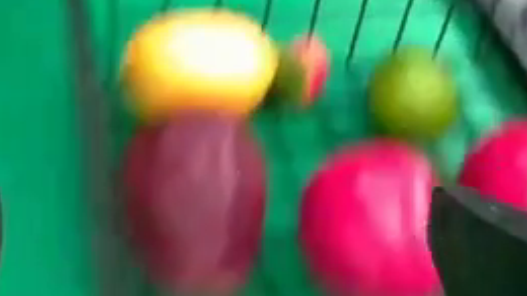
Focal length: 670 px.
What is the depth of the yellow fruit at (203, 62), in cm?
34.3
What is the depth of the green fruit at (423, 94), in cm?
32.8
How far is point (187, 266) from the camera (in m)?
0.263
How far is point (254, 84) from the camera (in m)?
0.325
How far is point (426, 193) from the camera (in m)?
0.269
